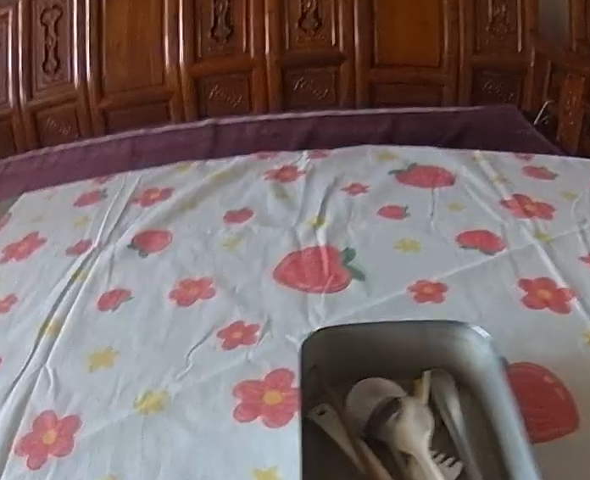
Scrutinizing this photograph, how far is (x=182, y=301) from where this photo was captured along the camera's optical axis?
45.7cm

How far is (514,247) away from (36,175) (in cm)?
109.7

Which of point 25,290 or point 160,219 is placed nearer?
point 25,290

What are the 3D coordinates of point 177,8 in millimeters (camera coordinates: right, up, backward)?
(-320, 624, -1265)

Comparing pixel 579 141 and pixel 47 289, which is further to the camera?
pixel 579 141

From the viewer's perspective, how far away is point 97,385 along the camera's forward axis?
37.6cm

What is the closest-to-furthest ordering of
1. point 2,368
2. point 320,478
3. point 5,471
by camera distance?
point 320,478 < point 5,471 < point 2,368

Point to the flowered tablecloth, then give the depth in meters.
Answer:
(125, 335), 0.426 meters

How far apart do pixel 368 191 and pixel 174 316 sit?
28.9cm

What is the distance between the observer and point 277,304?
0.440 metres

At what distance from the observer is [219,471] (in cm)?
29.8

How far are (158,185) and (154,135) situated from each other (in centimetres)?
60.9

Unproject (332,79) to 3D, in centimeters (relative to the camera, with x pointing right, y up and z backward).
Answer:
(8.3, 42.0, -130.7)

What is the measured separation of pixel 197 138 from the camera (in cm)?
119.4

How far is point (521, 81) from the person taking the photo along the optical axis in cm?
127.0

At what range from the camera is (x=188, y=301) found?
45.6 cm

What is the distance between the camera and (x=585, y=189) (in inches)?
24.76

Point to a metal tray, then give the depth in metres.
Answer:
(527, 479), 0.227 metres

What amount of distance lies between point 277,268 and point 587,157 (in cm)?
79.9
